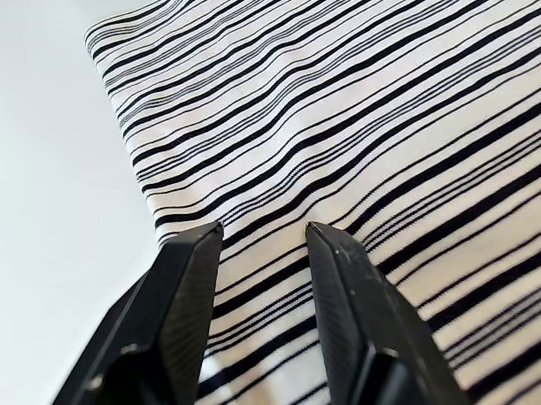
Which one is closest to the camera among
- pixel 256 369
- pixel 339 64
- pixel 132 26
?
pixel 256 369

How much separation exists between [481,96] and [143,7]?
208 mm

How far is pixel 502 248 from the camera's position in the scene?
8.2cm

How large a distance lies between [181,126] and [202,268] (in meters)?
0.088

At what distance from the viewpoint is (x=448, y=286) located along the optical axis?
0.266ft

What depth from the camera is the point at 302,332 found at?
0.089 m

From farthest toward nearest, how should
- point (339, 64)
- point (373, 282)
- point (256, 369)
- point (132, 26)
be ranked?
point (132, 26) > point (339, 64) > point (256, 369) > point (373, 282)

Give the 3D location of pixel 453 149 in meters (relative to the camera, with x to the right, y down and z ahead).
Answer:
(0.067, -0.019, 0.099)

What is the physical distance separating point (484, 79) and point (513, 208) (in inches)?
2.41

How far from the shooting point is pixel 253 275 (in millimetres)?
99

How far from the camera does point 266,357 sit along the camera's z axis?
0.086m

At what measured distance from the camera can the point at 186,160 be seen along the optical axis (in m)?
0.127

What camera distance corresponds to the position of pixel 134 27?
184 millimetres

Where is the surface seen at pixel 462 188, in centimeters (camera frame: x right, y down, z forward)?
(6.6, -0.5, 9.2)

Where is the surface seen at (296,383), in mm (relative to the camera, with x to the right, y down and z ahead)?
(8, 56, 80)

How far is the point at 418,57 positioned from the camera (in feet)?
0.399

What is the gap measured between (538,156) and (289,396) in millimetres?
123

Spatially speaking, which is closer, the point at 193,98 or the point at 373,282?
the point at 373,282

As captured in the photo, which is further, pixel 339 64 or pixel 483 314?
pixel 339 64

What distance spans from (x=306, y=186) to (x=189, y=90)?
8.6 cm

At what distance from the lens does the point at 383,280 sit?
0.063 m

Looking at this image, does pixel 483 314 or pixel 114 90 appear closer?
pixel 483 314

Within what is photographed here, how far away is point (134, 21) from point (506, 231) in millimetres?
234
